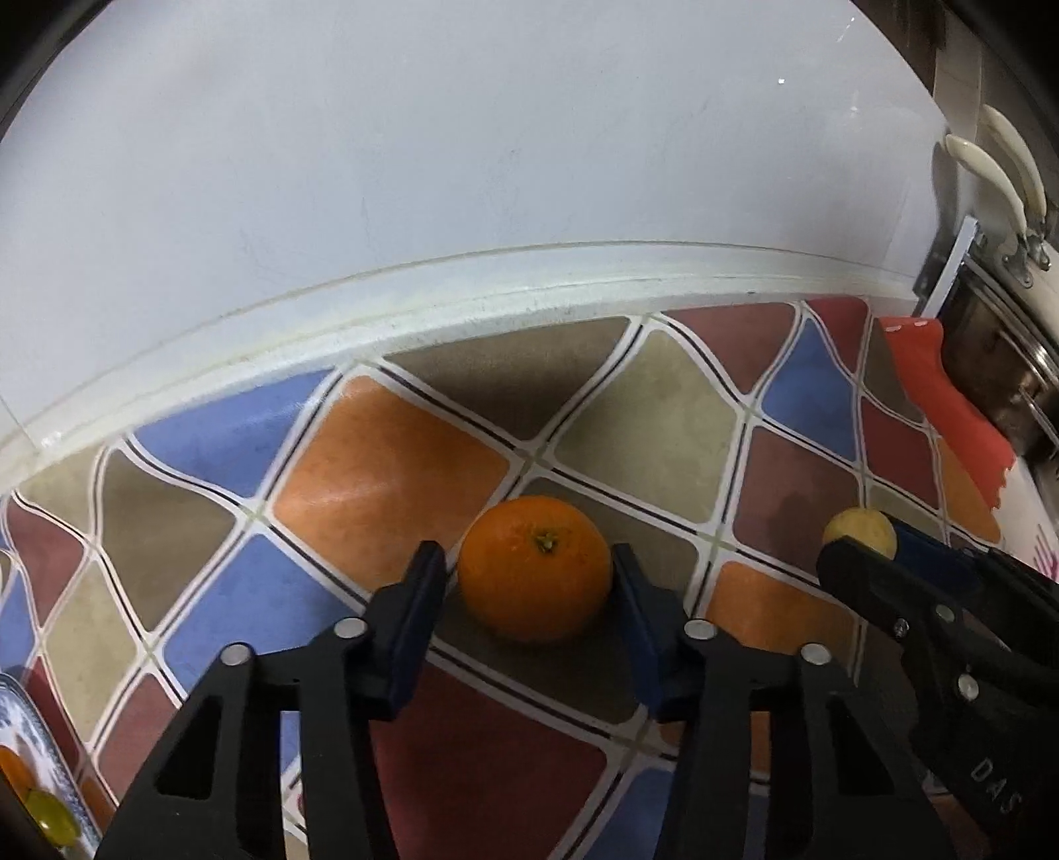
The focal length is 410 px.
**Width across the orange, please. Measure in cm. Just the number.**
4

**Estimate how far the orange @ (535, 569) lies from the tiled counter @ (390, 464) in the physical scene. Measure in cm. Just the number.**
7

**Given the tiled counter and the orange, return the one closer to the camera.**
orange

